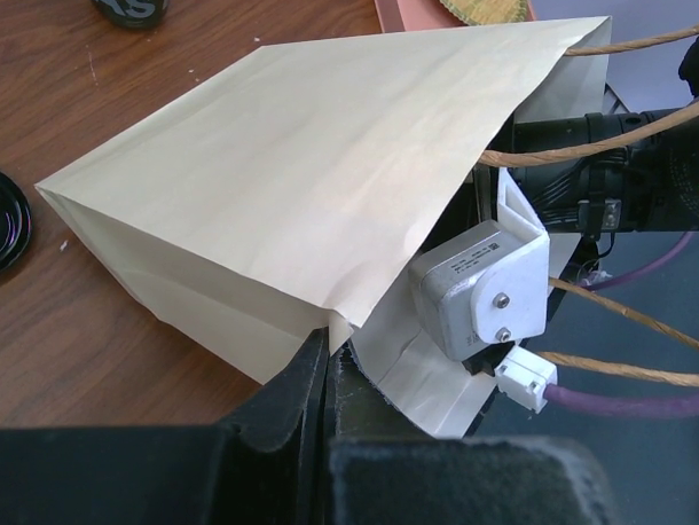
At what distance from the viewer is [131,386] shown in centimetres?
33.7

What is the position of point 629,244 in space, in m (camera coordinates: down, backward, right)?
(-0.025, -0.612, 0.391)

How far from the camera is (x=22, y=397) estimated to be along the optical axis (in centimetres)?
30.9

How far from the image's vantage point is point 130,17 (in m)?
0.388

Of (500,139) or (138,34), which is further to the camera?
(138,34)

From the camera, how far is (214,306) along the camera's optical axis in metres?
0.184

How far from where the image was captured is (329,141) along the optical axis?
0.619ft

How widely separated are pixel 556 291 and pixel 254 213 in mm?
462

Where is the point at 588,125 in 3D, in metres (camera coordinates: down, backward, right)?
(-0.062, -0.200, 0.109)

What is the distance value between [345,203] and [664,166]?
13.1 cm

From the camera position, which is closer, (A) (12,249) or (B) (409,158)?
(B) (409,158)

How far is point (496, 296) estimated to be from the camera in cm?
15.3

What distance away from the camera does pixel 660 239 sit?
2.116 ft

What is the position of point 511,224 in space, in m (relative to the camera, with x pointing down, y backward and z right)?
(-0.014, -0.160, 0.059)

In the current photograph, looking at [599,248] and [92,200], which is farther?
[599,248]

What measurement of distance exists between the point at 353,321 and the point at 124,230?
140mm

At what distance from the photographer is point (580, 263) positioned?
541 mm

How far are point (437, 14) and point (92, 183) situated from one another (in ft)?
1.580

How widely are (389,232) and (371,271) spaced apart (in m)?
0.016

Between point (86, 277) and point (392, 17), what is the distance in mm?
429

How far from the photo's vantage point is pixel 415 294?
6.71 inches

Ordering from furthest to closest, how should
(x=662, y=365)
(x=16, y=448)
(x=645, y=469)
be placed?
(x=662, y=365)
(x=645, y=469)
(x=16, y=448)

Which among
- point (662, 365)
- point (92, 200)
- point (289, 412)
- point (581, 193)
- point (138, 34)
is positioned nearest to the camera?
point (289, 412)
